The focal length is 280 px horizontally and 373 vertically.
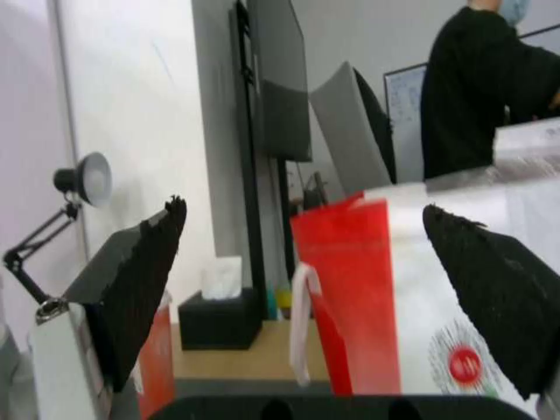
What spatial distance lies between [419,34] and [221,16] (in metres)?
2.274

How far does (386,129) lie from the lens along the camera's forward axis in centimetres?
198.2

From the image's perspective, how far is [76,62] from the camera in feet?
3.393

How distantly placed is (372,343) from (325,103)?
1.729 m

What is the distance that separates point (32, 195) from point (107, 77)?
0.469m

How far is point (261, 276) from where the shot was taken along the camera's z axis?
103.3 cm

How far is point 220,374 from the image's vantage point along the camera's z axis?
2.122 feet

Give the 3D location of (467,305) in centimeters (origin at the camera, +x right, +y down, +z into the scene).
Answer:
(6.6, 2.5, 9.8)

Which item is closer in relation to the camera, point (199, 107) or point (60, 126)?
point (199, 107)

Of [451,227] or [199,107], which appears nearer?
[451,227]

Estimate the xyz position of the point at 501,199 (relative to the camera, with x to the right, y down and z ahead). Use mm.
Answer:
(158, -6, 199)

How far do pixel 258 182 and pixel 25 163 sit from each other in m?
0.903

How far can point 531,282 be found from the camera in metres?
0.074

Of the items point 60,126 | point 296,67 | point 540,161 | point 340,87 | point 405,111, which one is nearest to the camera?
point 540,161

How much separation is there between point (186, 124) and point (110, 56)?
1.169ft

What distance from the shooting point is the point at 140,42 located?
37.66 inches

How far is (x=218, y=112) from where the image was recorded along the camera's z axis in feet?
3.351

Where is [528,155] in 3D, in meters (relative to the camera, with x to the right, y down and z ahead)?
(0.327, -0.053, 0.366)

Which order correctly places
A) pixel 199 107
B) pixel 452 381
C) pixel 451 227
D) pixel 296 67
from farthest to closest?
pixel 296 67 → pixel 199 107 → pixel 452 381 → pixel 451 227

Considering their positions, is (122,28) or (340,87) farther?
(340,87)

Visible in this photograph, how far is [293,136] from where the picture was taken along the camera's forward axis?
1278 millimetres

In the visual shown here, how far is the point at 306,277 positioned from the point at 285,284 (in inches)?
35.93

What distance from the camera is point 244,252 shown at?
1.141 m
